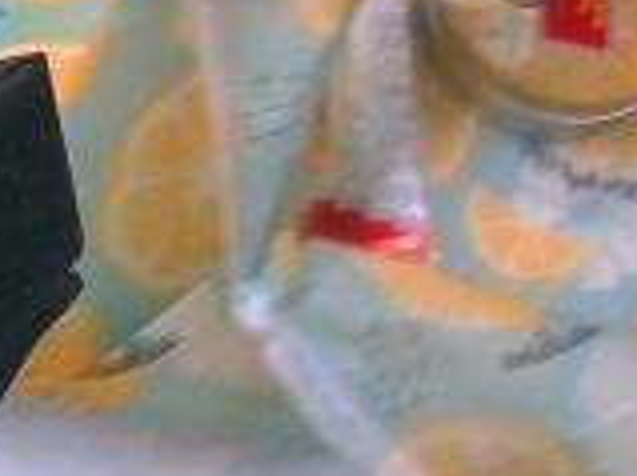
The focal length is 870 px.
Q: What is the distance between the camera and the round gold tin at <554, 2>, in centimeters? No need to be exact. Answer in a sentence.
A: The distance between the lens and the round gold tin at <554, 2> is 22 centimeters.
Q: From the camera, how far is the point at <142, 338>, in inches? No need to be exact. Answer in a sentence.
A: From the lens, the point at <142, 338> is about 7 inches away.
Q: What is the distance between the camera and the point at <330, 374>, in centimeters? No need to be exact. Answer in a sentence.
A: Seen from the camera, the point at <330, 374> lies at a depth of 15 centimeters.
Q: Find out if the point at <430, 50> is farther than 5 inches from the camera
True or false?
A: true
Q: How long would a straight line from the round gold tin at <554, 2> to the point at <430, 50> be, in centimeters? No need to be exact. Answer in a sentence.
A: Going straight from the round gold tin at <554, 2> to the point at <430, 50> covers 4 centimeters.
